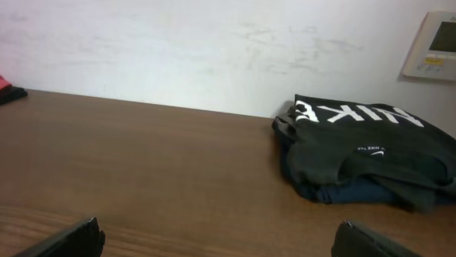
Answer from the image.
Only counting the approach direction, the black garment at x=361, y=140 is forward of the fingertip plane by 286 millimeters.
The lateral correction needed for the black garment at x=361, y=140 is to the right.
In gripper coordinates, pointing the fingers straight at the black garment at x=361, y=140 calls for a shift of 222 millimeters to the right and 93 millimeters down.
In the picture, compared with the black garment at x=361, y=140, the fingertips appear lower.
